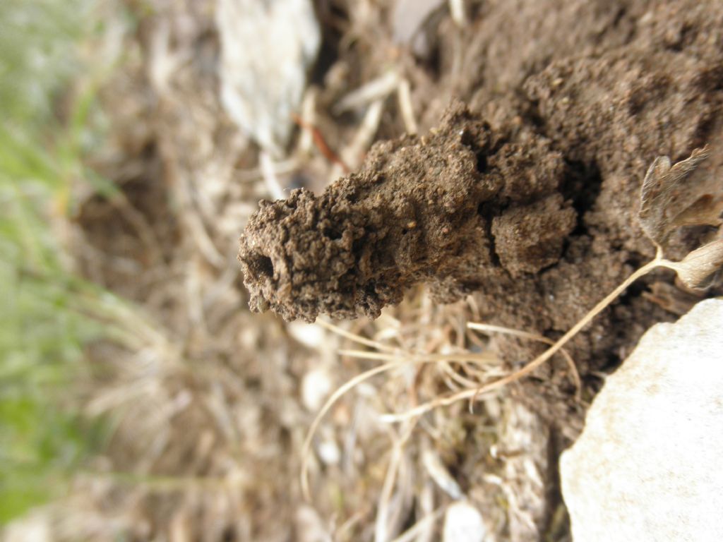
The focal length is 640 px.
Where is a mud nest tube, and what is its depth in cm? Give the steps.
Location: (412, 224)
Opposite edges: (244, 274), (563, 178)
Apparent span = √((563 - 244)² + (274 - 178)²) = 333 px
Actual span ≈ 3.3 cm
Depth = focal length × actual span / apparent span = 640 × 3.3 / 333 = 6.3 cm
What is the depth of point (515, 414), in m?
0.08
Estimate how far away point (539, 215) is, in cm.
6.8
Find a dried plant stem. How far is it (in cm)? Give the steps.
Location: (537, 360)
Opposite edges: (383, 420), (671, 262)
Apparent span = √((671 - 383)² + (420 - 262)²) = 328 px
Actual span ≈ 3.8 cm
Depth = focal length × actual span / apparent span = 640 × 3.8 / 328 = 7.4 cm
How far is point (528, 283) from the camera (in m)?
0.07
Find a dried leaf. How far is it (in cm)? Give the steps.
Location: (676, 198)
Opposite edges: (646, 235), (709, 150)
Apparent span = √((709 - 646)² + (235 - 150)²) = 106 px
Actual span ≈ 1.1 cm
Depth = focal length × actual span / apparent span = 640 × 1.1 / 106 = 6.6 cm
